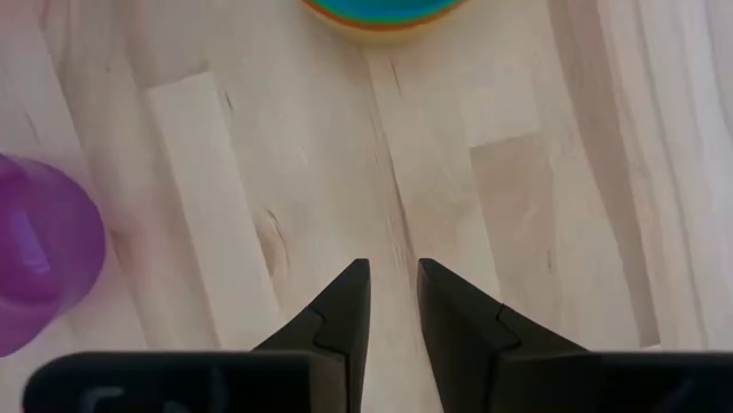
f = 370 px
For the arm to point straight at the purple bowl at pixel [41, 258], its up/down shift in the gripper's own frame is 5.7 cm down.
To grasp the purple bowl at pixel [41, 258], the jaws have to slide left.
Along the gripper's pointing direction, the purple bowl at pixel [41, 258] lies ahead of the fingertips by 11.1 cm.
